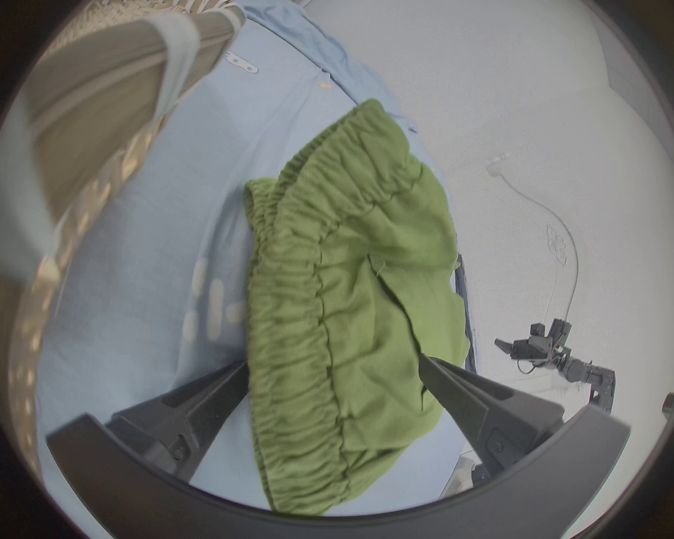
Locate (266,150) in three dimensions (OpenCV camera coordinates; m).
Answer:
(-0.050, -0.086, 0.112)

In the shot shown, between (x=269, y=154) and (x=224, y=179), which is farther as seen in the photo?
(x=269, y=154)

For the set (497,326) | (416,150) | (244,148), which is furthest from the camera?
(497,326)

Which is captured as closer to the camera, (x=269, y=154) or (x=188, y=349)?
(x=188, y=349)

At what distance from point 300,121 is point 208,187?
140mm

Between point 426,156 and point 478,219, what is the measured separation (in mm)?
636

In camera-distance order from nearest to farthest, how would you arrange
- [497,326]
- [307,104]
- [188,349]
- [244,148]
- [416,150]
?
[188,349] → [244,148] → [307,104] → [416,150] → [497,326]

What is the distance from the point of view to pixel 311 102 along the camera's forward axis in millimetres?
187

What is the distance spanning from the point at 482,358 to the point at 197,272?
3.646 ft

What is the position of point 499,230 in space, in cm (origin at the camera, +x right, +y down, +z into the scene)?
(91.9, -22.2, 80.7)

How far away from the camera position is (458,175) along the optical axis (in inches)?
42.19

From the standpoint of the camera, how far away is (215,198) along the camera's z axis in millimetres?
78

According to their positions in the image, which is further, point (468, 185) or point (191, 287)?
point (468, 185)

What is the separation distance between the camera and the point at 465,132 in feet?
3.785

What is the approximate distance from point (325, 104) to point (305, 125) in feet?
0.370

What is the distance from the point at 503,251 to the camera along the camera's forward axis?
76.8cm

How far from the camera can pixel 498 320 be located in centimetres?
70.8

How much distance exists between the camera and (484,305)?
2.564ft

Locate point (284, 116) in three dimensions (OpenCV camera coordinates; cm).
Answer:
(-5.0, -14.6, 13.8)

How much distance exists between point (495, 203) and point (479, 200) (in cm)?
10.8

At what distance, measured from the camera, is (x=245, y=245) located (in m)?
0.086

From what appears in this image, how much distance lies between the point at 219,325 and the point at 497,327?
1.095 meters

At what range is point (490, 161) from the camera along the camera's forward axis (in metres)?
0.910
